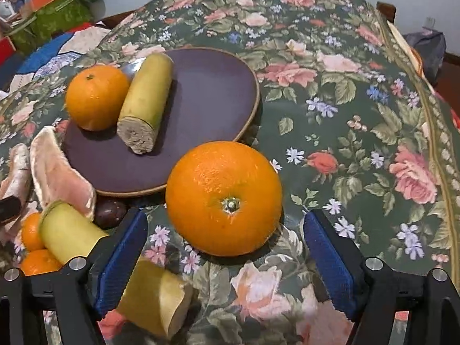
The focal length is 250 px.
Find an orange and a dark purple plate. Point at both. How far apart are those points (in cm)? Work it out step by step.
Orange: at (223, 190), depth: about 11.7 cm
Dark purple plate: at (214, 97), depth: about 22.6 cm
Gap in the image plane: about 6.8 cm
Depth gap = 22.6 - 11.7 = 10.9 cm
Distance = sqrt(gap in the image plane^2 + depth gap^2) = sqrt(6.8^2 + 10.9^2) = 12.8 cm
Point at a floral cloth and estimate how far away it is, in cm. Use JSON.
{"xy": [358, 139], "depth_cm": 18.7}
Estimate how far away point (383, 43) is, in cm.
32.0
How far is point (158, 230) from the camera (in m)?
0.15
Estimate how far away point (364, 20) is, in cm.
35.9
